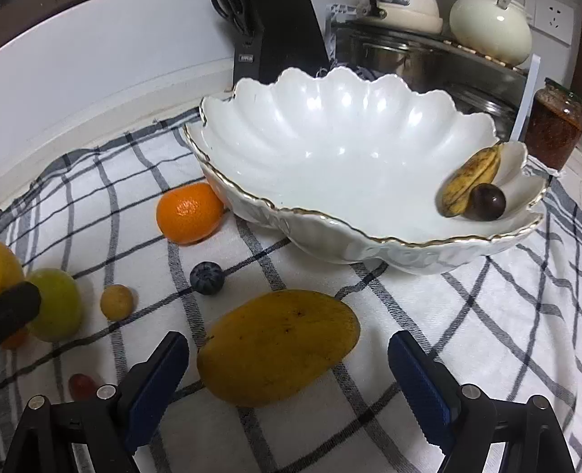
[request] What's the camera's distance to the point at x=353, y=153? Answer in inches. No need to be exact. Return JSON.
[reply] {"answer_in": 11}
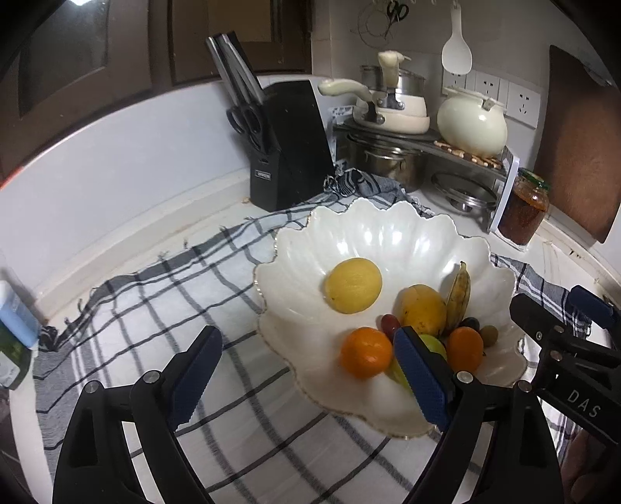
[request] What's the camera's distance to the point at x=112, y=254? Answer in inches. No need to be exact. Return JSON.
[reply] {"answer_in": 12}
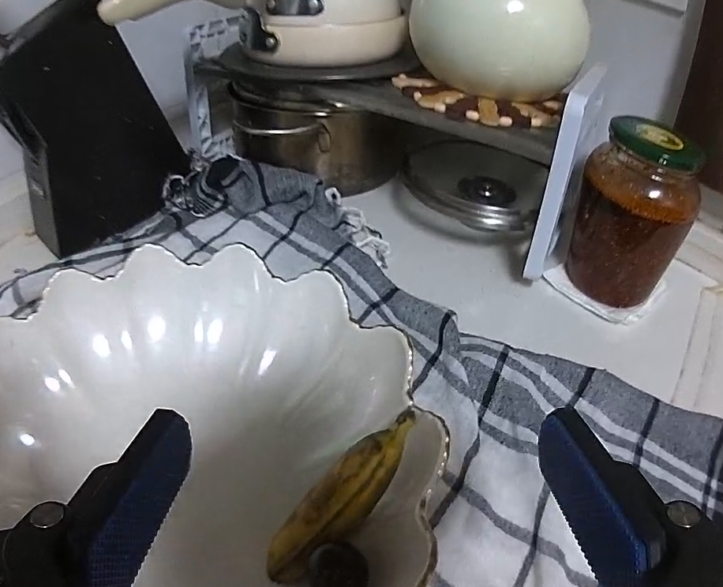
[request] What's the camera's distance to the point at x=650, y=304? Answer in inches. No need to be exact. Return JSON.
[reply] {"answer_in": 15}
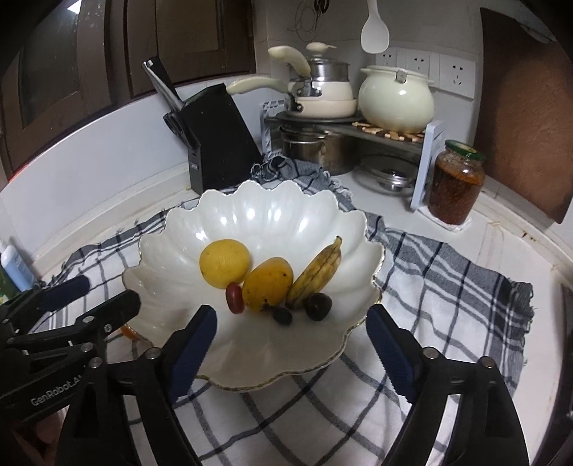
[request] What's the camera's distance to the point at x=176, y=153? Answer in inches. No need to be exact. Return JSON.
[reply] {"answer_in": 19}
